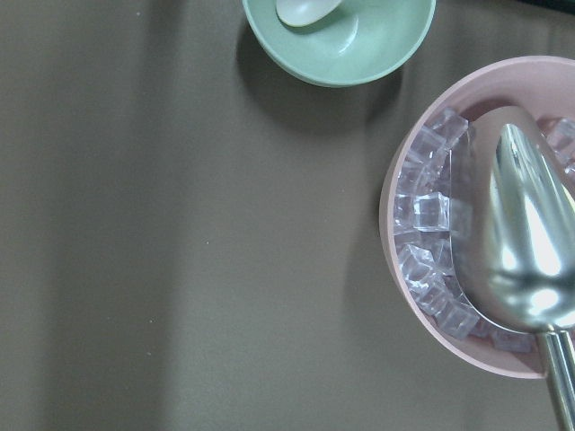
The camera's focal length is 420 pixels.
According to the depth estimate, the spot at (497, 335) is 274 mm from the camera.
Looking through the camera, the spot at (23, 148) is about 310 mm away.
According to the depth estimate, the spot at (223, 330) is 326 mm from the camera.
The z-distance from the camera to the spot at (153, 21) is 320 mm.
